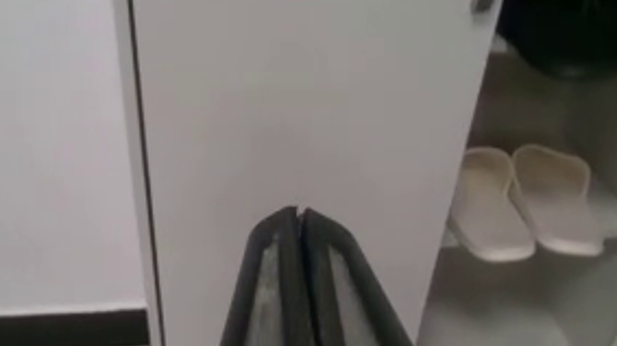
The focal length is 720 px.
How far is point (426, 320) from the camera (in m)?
0.902
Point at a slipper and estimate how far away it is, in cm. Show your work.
Location: (552, 170)
Edge pixels: (515, 201), (587, 201)
Size in pixels = 587 - 515 = 72 px
Real size ≈ 7.3 cm
Depth = focal length × real size / size in pixels = 720 × 7.3 / 72 = 73.0 cm
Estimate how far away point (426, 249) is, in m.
0.611
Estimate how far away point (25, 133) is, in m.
0.805
